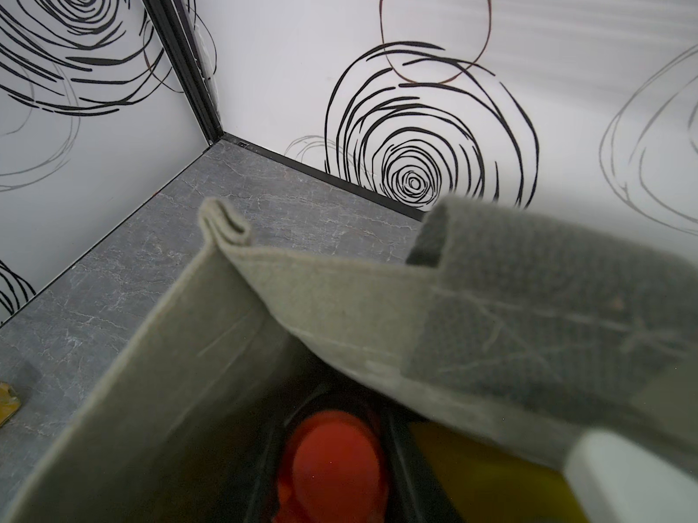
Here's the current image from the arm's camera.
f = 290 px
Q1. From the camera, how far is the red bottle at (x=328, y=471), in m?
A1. 0.066 metres.

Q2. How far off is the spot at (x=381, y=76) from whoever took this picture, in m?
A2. 0.380 metres.

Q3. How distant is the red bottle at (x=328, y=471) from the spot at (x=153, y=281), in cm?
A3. 42.7 centimetres.

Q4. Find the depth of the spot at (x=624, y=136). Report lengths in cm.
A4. 30.0 centimetres.

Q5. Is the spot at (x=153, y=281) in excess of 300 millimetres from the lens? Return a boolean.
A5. True

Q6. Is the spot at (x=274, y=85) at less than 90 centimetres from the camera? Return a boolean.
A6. True

